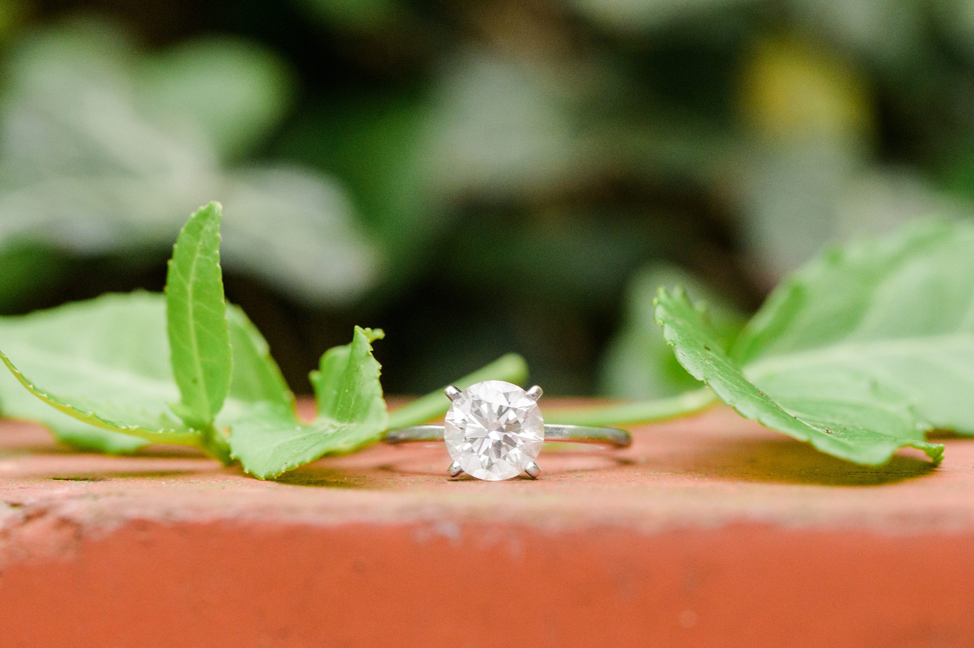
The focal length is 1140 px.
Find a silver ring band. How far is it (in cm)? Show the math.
Position in the image: (548, 435)
Opposite edges: (387, 435), (630, 437)
Size in pixels = √((630 - 387)² + (437 - 435)²) = 243 px
Physical size ≈ 1.9 cm
Distance = focal length × physical size / size in pixels = 1140 × 1.9 / 243 = 8.9 cm
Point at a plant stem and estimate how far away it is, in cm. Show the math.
Position in the image: (634, 410)
Opposite edges: (544, 420), (716, 399)
Size in pixels = √((716 - 544)² + (420 - 399)²) = 173 px
Physical size ≈ 1.5 cm
Distance = focal length × physical size / size in pixels = 1140 × 1.5 / 173 = 9.9 cm
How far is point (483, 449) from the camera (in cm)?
8.2
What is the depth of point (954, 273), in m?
0.094
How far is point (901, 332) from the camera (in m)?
0.094
